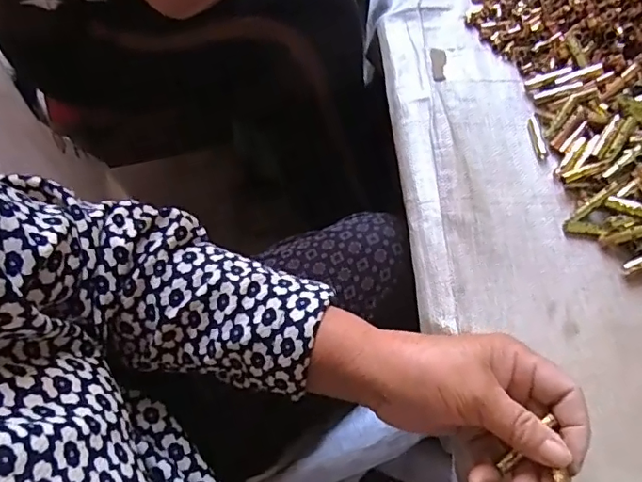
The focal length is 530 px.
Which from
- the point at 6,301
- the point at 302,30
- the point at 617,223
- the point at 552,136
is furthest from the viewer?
the point at 302,30

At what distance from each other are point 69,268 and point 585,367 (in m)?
0.337

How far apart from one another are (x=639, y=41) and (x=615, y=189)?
0.470 feet

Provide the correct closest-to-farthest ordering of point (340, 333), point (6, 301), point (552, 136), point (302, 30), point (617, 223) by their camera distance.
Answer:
point (6, 301)
point (340, 333)
point (617, 223)
point (552, 136)
point (302, 30)

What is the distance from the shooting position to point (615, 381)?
356mm

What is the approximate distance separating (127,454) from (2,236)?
12.9 centimetres

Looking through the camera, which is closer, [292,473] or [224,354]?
[224,354]

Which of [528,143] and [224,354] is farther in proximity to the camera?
[528,143]

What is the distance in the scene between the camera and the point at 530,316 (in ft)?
1.240

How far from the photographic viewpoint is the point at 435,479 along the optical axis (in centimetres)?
53.1

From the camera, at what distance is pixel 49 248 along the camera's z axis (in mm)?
282

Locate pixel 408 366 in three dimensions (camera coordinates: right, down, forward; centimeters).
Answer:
(4.8, 7.0, 29.5)

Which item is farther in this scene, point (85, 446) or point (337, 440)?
point (337, 440)

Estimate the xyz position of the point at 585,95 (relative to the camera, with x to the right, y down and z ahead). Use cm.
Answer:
(22.4, -12.3, 44.9)

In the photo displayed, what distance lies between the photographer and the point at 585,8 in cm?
47.0

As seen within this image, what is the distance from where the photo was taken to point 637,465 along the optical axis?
32.9cm

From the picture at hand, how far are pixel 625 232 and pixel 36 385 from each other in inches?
15.44

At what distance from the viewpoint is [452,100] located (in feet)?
1.556

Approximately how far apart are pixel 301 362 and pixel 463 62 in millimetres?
333

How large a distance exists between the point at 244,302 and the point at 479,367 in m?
0.144

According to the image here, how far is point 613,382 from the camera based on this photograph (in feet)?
1.167

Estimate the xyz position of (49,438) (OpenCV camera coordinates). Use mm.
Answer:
(-120, 87, 235)

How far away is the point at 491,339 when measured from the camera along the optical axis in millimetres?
309
